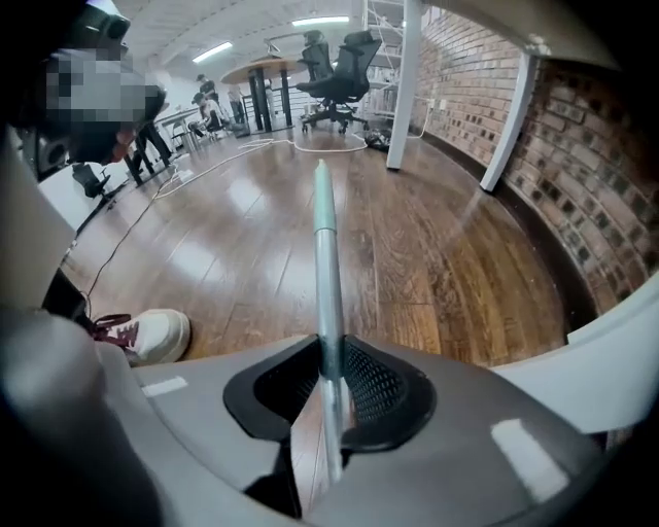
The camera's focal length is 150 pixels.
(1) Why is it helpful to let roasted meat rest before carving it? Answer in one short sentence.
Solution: Resting helps the meat hold on to its juices when it is cut.
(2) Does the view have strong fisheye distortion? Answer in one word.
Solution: Yes
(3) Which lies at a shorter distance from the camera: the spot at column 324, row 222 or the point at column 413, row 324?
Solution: The spot at column 324, row 222
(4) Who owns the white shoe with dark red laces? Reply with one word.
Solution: Unknown
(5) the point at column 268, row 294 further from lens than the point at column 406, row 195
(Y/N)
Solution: N
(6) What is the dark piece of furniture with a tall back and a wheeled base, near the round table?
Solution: An office chair
